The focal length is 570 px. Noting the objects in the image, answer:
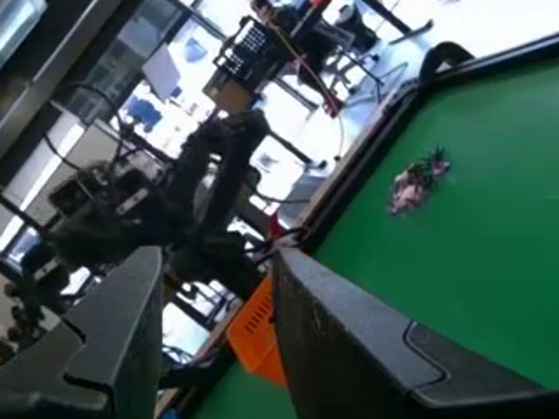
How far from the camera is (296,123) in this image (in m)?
4.259

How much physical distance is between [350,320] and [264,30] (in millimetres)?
4274

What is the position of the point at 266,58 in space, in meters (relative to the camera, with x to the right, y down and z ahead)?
(-0.104, -1.103, 4.156)

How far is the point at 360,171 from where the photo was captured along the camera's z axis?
0.846 m

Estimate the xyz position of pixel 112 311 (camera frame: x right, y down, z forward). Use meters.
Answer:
(-0.023, 0.014, 0.076)

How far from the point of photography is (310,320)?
3.45 inches

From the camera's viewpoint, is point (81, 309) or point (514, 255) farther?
point (514, 255)

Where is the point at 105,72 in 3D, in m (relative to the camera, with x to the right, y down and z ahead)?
(-1.238, -0.982, 3.893)

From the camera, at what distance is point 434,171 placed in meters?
0.647

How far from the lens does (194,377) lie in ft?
2.596

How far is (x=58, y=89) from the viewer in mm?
3858

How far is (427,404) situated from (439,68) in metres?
0.826

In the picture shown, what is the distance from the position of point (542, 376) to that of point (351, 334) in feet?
1.035

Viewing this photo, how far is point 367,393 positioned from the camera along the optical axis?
0.071 metres

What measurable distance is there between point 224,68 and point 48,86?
127.8cm

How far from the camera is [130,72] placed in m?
3.926

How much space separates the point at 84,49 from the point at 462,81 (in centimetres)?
361.9

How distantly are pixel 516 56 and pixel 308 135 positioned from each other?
3.645 meters

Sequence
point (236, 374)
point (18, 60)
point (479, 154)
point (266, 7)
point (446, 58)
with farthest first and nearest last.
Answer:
point (266, 7) → point (18, 60) → point (446, 58) → point (236, 374) → point (479, 154)

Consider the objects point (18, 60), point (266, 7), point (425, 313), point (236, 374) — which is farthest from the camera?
point (266, 7)

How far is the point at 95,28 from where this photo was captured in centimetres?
384.8

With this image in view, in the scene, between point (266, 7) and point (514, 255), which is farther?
point (266, 7)

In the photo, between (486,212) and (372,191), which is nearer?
(486,212)
